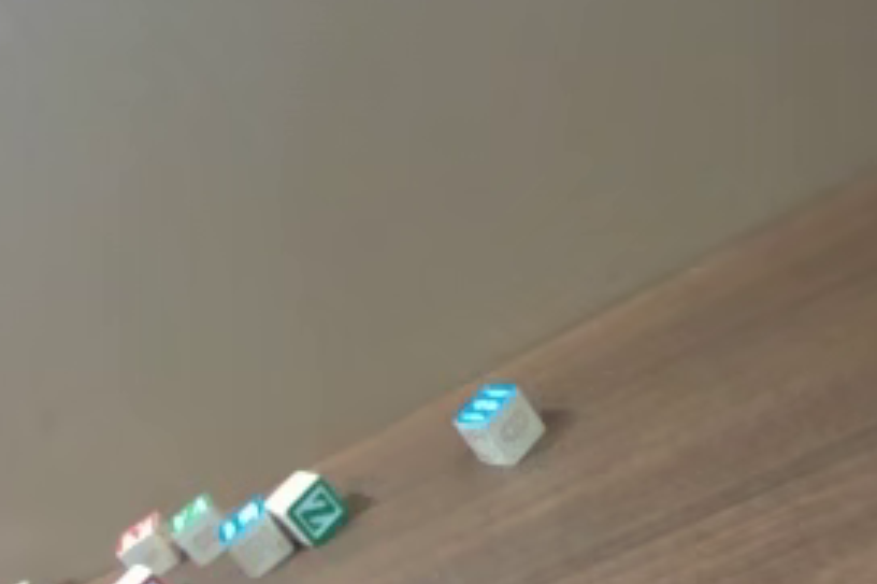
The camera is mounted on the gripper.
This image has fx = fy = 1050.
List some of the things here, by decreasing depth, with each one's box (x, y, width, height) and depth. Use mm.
white toy block: [116, 513, 68, 61]; 676 mm
white toy block: [171, 494, 51, 71]; 654 mm
white toy block: [219, 497, 78, 81]; 598 mm
white toy block: [264, 471, 84, 74]; 596 mm
white toy block: [455, 381, 90, 87]; 537 mm

